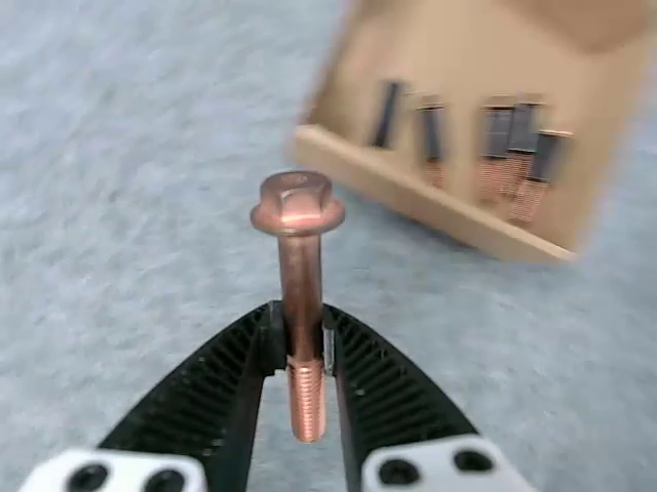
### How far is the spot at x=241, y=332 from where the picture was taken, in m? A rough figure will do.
0.12 metres or so.

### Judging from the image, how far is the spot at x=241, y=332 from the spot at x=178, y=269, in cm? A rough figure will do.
19 centimetres or so.

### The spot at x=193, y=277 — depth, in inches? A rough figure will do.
It's about 12 inches away.

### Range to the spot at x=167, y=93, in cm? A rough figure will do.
That's 30 centimetres.

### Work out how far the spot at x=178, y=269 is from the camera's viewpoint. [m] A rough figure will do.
Estimated at 0.30 metres.

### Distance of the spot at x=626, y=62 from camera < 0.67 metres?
yep

